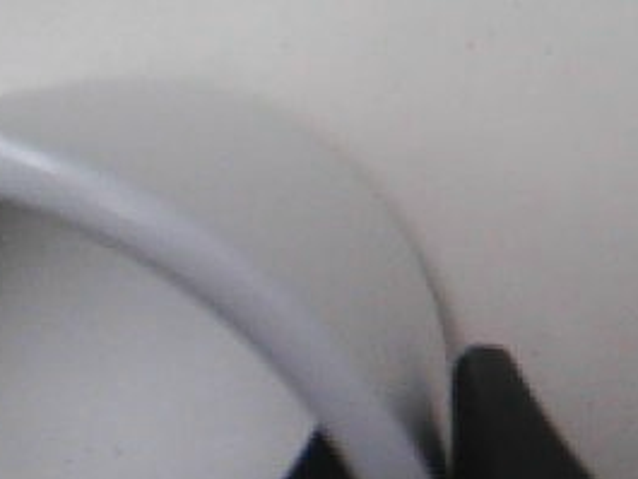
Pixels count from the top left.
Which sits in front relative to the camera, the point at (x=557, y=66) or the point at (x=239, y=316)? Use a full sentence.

Checking the point at (x=557, y=66) against the point at (x=239, y=316), the one with less depth is the point at (x=239, y=316).

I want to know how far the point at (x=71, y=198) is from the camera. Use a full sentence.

The distance from the camera to the point at (x=71, y=198) is 8.5 centimetres.

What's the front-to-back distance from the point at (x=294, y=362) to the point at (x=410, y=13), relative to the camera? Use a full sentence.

The point at (x=410, y=13) is more remote from the camera than the point at (x=294, y=362) by 9.1 centimetres.

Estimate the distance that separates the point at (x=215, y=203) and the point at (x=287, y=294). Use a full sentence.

The real-world distance between the point at (x=215, y=203) and the point at (x=287, y=294) is approximately 7.3 centimetres.

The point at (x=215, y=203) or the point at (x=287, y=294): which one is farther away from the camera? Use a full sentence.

Of the point at (x=215, y=203) and the point at (x=287, y=294), the one with the larger depth is the point at (x=215, y=203).

